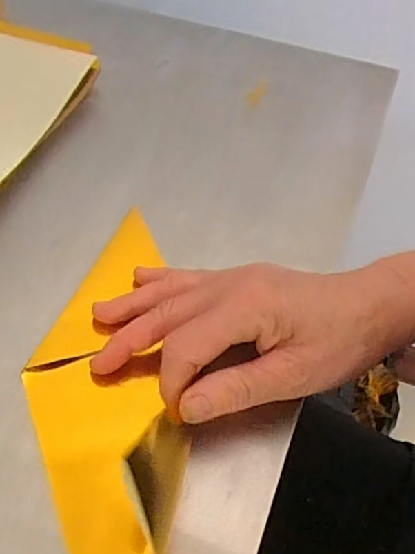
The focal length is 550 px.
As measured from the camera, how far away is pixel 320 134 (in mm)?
468

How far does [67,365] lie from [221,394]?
3.79 inches

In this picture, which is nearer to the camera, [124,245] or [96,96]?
[124,245]

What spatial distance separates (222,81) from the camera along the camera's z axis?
491mm

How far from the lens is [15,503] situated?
0.254 m

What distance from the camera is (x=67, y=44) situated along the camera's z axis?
464 mm

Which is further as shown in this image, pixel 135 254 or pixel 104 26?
pixel 104 26

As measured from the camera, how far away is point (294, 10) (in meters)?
0.826

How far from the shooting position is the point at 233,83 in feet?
1.611

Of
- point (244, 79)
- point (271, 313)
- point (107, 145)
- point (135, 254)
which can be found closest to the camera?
point (271, 313)

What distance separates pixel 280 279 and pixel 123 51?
30.4 cm

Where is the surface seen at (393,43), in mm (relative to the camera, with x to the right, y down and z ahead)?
(236, -293, 796)

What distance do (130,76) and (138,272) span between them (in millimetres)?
216

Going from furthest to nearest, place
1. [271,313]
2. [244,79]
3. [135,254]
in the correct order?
1. [244,79]
2. [135,254]
3. [271,313]

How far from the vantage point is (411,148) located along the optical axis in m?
0.891

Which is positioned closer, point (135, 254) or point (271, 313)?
point (271, 313)

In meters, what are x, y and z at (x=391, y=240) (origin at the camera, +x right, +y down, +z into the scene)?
(0.313, -0.054, 1.000)

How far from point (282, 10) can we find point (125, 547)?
767mm

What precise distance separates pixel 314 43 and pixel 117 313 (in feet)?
2.243

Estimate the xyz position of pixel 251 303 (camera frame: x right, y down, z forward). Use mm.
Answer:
(20, 14, 267)

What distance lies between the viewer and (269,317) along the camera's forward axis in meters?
0.265

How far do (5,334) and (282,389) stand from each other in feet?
0.540

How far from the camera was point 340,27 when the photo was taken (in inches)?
31.79
